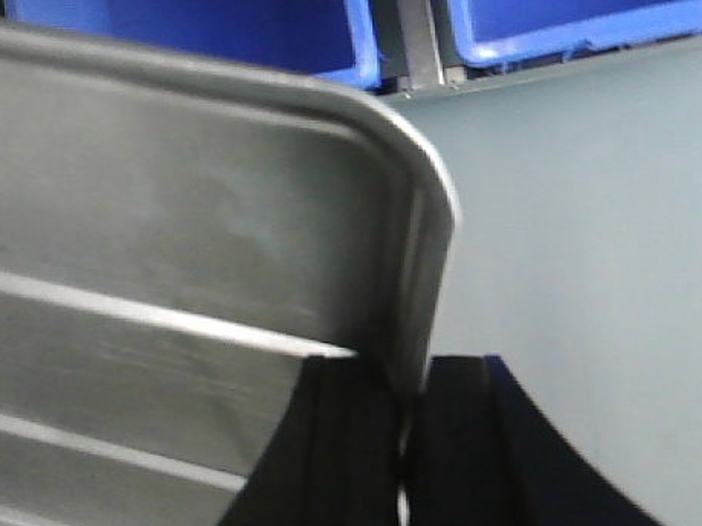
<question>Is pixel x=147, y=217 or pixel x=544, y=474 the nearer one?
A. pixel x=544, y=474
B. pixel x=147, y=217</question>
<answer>A</answer>
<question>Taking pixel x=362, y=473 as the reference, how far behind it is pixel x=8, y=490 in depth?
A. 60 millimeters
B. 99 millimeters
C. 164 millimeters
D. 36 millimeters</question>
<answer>B</answer>
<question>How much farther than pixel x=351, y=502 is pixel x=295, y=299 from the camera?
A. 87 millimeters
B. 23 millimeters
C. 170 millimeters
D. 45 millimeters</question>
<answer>D</answer>
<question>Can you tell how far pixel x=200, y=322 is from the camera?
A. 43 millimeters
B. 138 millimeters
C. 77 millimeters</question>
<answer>B</answer>
